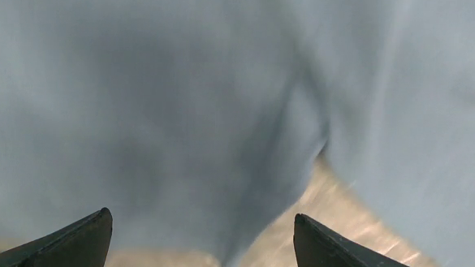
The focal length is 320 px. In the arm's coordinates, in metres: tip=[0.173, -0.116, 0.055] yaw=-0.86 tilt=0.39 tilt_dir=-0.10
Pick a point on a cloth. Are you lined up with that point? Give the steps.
Cloth: at (179, 106)
Spot straight below the gripper: (181, 165)
Error right in the picture: about 0.001 m
Error up in the picture: about 0.037 m
Picture right, in the arm's axes = (cos(yaw), sin(yaw)) = (cos(-0.86), sin(-0.86)) = (0.652, -0.758)
Picture up, in the arm's axes = (-sin(yaw), cos(yaw)) = (0.758, 0.652)
Move = error right * picture right + error up * picture up = 0.001 * (0.652, -0.758) + 0.037 * (0.758, 0.652) = (0.029, 0.023) m
Target = tip + move = (0.173, -0.116) + (0.029, 0.023) = (0.202, -0.093) m
Distance to move = sqrt(0.029^2 + 0.023^2) = 0.037 m
Lined up (within 0.02 m)? 0.037 >= 0.02, so no
